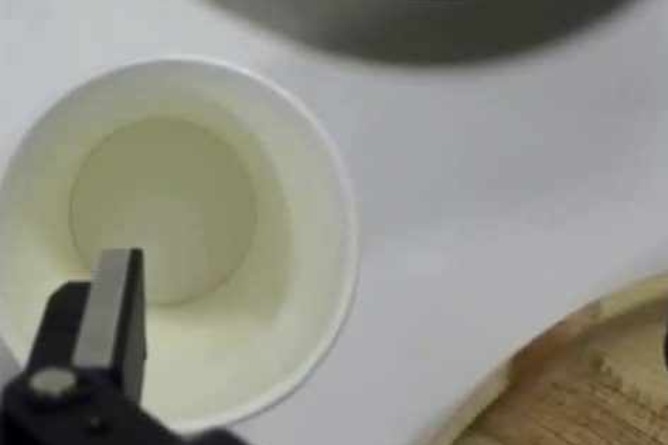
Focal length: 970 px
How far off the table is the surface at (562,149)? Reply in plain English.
Its height is 0.0cm.

